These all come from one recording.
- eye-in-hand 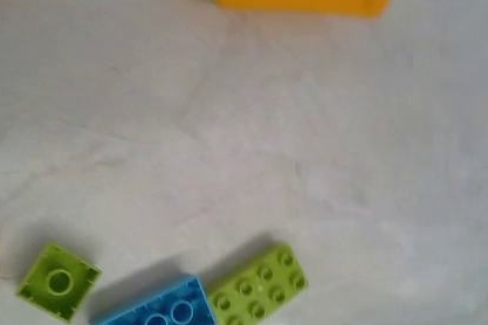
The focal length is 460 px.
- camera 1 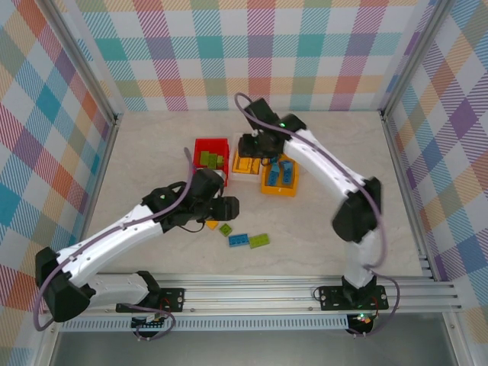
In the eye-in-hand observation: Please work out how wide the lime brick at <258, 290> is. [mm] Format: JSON {"estimate_mm": 34}
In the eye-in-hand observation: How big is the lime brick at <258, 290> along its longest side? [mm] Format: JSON {"estimate_mm": 60}
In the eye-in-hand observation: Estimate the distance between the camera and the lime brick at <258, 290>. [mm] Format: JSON {"estimate_mm": 275}
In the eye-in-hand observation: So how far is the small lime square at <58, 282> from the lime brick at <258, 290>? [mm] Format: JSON {"estimate_mm": 115}
